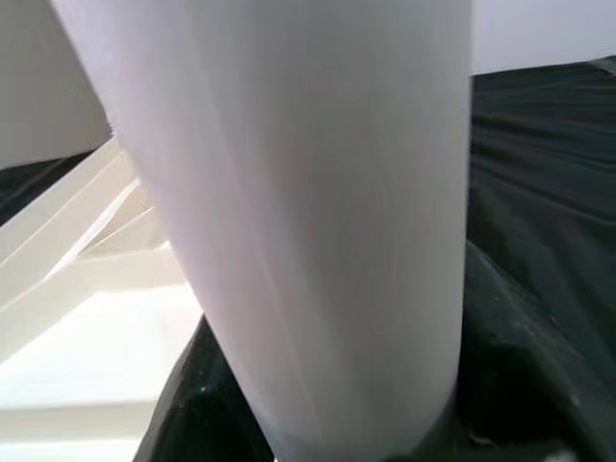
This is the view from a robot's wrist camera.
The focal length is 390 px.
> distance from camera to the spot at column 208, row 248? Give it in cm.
Looks like 5.4 centimetres.
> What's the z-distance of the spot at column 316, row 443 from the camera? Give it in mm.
Depth: 59 millimetres.
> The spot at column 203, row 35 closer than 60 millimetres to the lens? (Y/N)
Y
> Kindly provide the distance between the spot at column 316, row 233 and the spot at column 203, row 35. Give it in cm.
About 2.5 centimetres.
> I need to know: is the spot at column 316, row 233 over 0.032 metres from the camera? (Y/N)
Y
